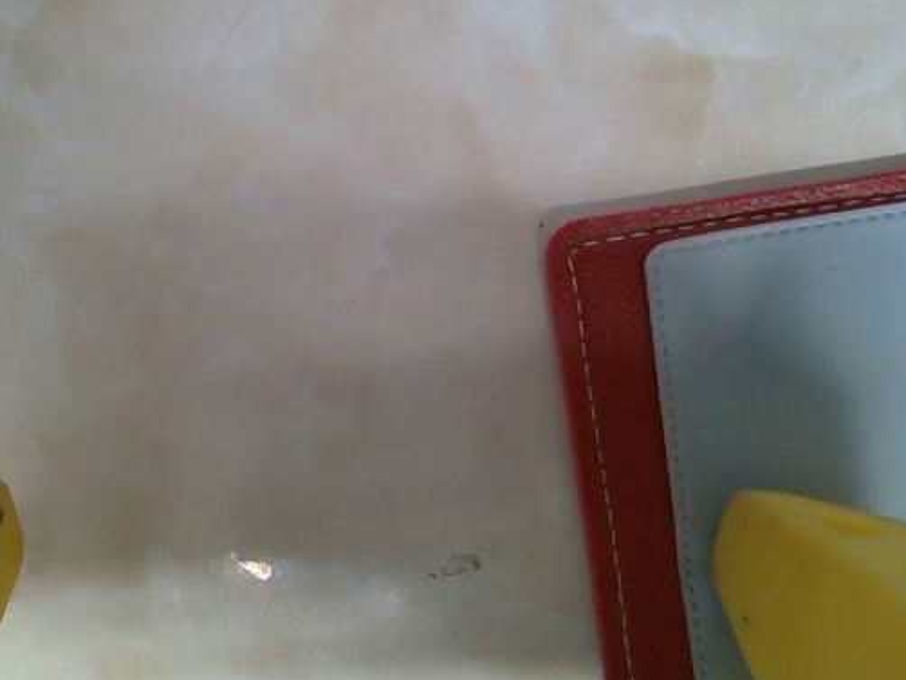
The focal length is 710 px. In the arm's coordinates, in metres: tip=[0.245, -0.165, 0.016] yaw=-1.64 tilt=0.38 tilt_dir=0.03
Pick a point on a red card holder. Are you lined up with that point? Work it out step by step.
Red card holder: at (598, 293)
Where the gripper would land: (371, 500)
Offset right in the image ≈ 0.030 m
Offset up in the image ≈ 0.030 m
Image right, in the arm's axes = (cos(yaw), sin(yaw)) = (cos(-1.64), sin(-1.64)) = (-0.069, -0.998)
Image up, in the arm's axes = (-sin(yaw), cos(yaw)) = (0.998, -0.069)
Move = offset right · image right + offset up · image up = 0.030 · (-0.069, -0.998) + 0.030 · (0.998, -0.069) = (0.028, -0.032) m
Target = tip + move = (0.245, -0.165) + (0.028, -0.032) = (0.273, -0.197) m
Distance to move = √(0.028² + (-0.032)²) = 0.043 m
Lined up (within 0.02 m)? 0.043 ≥ 0.02, so no
